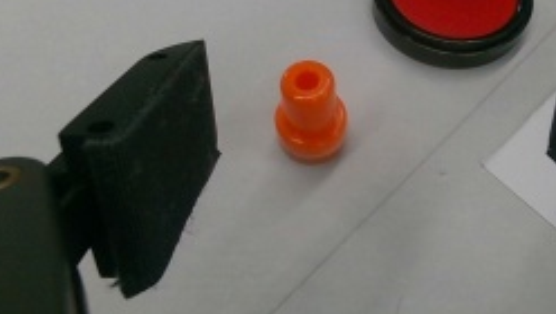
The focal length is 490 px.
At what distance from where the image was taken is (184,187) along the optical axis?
99mm

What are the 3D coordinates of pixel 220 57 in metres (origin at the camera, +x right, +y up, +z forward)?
(-0.023, 0.042, 0.206)

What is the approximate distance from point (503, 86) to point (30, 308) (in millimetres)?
179

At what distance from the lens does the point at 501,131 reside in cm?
17.7

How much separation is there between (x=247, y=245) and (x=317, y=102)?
0.054m

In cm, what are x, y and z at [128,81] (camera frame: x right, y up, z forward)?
(-2.6, 1.4, 9.2)

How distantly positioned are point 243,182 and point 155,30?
83 mm

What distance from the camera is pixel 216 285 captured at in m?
0.165

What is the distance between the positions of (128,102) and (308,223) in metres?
0.098

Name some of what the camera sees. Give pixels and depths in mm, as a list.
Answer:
- small orange stamp [310,113]: 157 mm

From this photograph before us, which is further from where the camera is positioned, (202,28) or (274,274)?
(202,28)

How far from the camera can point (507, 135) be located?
0.176 metres

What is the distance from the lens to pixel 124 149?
0.078 m

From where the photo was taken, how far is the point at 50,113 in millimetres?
202

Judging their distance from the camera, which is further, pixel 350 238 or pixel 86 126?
pixel 350 238

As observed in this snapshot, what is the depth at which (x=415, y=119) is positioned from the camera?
0.601 feet

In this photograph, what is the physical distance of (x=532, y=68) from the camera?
18.7 centimetres

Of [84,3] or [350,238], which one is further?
[84,3]
